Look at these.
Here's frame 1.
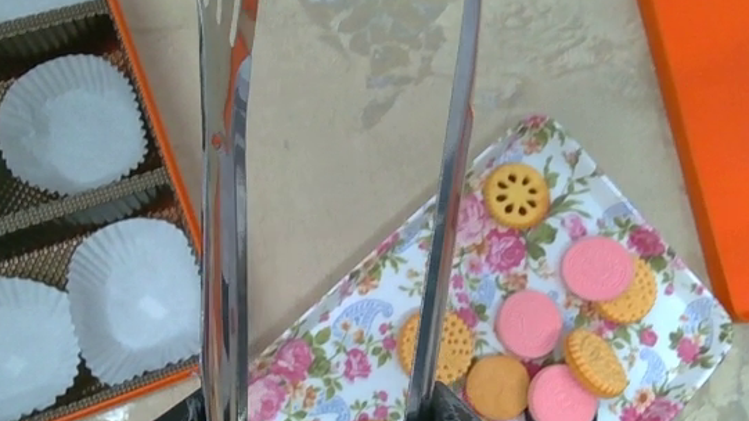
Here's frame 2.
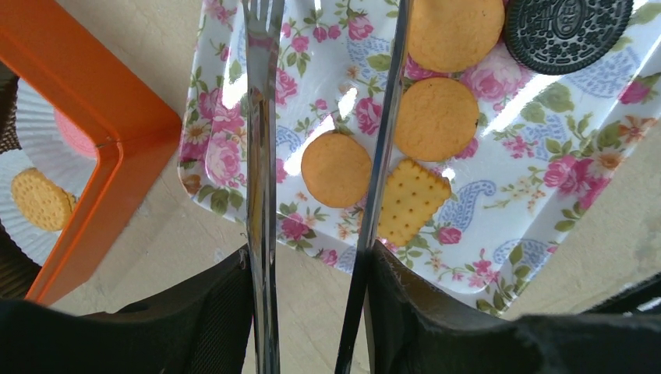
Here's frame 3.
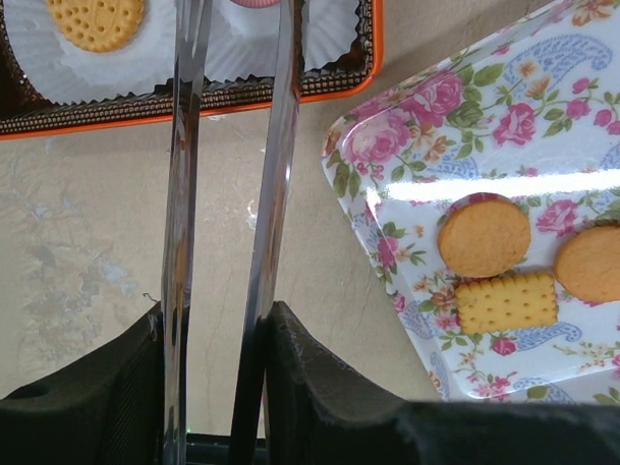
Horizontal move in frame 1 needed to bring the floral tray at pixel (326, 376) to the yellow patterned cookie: right.
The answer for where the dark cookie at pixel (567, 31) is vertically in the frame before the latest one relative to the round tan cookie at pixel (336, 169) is up.
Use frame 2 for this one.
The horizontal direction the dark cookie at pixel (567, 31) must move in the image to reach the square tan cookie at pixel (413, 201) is left.
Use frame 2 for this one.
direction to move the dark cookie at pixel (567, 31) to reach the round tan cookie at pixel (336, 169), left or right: left
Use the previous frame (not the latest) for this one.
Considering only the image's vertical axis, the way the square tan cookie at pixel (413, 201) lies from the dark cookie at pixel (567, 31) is down.
